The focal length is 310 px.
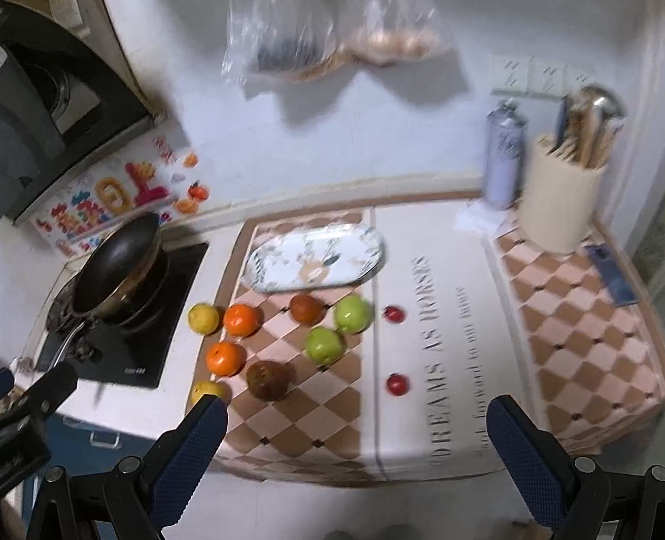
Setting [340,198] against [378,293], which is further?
[340,198]

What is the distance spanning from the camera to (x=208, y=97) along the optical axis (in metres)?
0.564

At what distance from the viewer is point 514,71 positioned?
45.8 cm

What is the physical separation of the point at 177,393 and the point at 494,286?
0.615 meters

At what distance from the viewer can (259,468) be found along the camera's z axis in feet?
1.510

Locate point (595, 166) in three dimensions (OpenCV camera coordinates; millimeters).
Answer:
(439, -198, 373)

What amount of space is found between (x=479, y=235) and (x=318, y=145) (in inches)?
15.45

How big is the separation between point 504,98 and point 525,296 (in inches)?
16.38

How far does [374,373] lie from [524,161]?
54.8 centimetres

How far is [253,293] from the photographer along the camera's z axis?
621 millimetres

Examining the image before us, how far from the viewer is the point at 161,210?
80.1cm

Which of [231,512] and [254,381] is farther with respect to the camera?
[231,512]

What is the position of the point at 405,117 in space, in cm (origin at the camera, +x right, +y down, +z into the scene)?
(14.5, -32.4, 59.1)

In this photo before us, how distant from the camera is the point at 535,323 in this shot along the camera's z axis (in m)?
0.434

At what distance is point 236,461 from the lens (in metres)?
0.446

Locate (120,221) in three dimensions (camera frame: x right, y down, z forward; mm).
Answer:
(-674, -175, 826)

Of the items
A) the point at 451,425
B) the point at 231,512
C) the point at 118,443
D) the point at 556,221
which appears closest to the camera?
the point at 451,425

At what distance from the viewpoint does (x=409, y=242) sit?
617 millimetres

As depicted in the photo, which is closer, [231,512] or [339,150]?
[339,150]

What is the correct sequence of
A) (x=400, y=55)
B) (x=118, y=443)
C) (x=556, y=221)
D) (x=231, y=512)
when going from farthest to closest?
1. (x=231, y=512)
2. (x=118, y=443)
3. (x=556, y=221)
4. (x=400, y=55)

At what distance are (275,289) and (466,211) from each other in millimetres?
430

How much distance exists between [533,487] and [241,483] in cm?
135.9

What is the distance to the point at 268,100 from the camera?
22.70 inches
